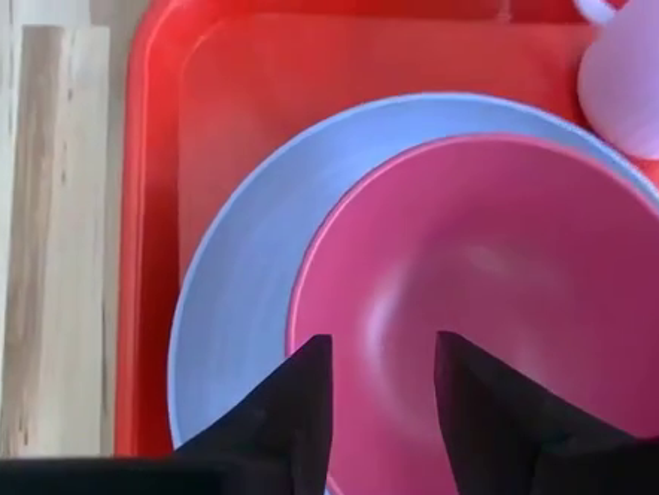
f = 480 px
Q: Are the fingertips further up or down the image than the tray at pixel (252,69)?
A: down
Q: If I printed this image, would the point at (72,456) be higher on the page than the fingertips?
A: no
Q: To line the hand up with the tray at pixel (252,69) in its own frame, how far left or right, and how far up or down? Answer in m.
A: 0.055 meters left, 0.066 meters up
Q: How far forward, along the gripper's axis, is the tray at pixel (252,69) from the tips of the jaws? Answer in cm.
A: 18.8 centimeters
